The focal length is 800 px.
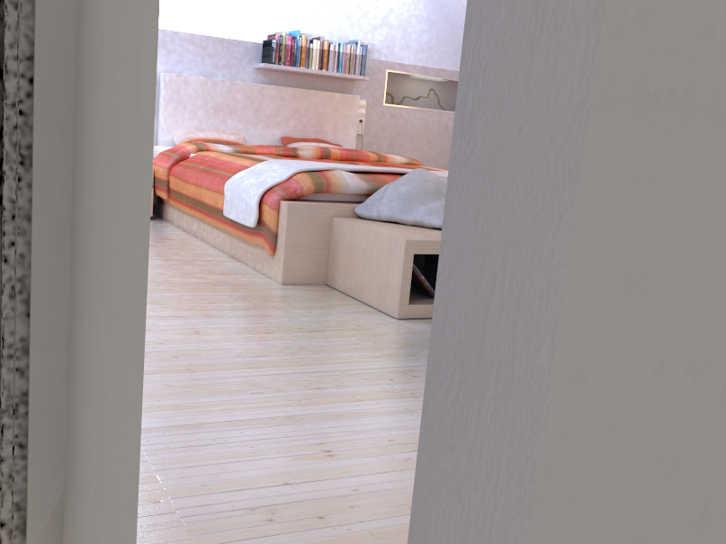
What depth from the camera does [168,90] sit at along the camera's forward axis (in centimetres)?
595

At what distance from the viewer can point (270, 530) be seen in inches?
52.7

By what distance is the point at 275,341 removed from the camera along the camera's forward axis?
254 centimetres

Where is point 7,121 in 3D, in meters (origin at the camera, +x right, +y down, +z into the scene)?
(-0.49, -0.21, 1.10)

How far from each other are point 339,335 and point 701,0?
6.65ft

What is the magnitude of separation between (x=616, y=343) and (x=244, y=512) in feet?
2.74

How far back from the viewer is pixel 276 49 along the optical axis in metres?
6.17

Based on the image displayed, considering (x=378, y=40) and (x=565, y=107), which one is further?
(x=378, y=40)

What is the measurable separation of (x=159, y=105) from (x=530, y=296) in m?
5.63

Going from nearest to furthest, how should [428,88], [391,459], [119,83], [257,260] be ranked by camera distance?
[119,83] → [391,459] → [257,260] → [428,88]

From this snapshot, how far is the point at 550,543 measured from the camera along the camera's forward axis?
2.63ft

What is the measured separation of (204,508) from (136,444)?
2.13ft

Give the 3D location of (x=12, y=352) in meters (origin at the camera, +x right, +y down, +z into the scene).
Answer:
(-0.51, 0.12, 1.16)

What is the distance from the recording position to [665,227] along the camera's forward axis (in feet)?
2.59

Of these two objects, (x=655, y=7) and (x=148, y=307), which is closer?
(x=655, y=7)

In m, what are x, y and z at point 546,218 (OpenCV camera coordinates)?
(0.18, -0.05, 0.77)

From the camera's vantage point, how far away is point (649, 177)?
768 millimetres

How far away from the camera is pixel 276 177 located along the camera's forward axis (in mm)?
3666

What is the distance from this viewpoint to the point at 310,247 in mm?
3493

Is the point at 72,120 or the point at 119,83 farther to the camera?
the point at 72,120

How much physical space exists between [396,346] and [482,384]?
1763 mm

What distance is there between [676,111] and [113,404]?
0.64m

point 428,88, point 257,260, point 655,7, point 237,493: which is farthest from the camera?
point 428,88
